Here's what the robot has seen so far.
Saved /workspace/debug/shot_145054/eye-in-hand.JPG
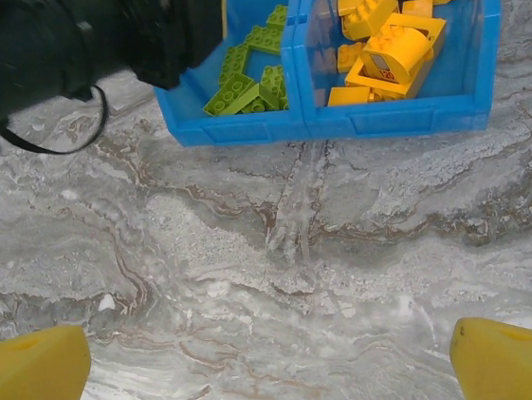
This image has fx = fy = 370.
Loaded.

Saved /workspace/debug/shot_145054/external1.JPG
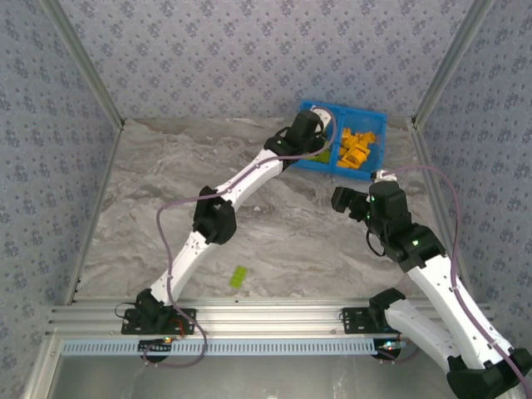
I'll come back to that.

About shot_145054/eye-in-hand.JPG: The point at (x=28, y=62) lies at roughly 18.8 centimeters from the camera.
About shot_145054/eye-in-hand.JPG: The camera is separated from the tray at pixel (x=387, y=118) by 32.3 centimeters.
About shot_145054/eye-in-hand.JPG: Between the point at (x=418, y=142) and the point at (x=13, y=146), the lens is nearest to the point at (x=418, y=142).
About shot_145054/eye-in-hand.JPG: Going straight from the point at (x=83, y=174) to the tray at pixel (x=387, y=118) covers 40.1 centimeters.
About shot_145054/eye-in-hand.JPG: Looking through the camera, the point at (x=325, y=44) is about 37.1 centimeters away.
